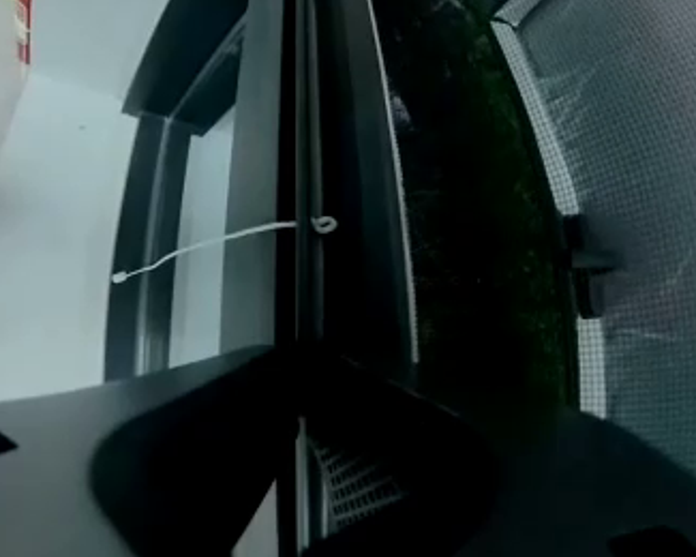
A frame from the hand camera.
How far does the camera sit from point (575, 395), in centimetres?
35.2

Point (568, 363) and point (39, 345): which of them is farther from the lens?
point (39, 345)

distance point (600, 136) and point (146, 258)
Measure in centimetres.
87.0

I want to know how far point (600, 136) is from the camera. Measure in centimetres.
32.5

How much distance separates the camera from point (146, 258), in centimetres?
68.2

Which is at less depth: point (93, 155) or point (35, 37)?
point (35, 37)

How far does point (39, 345) sit from point (568, 363), in centimetres?
90.9

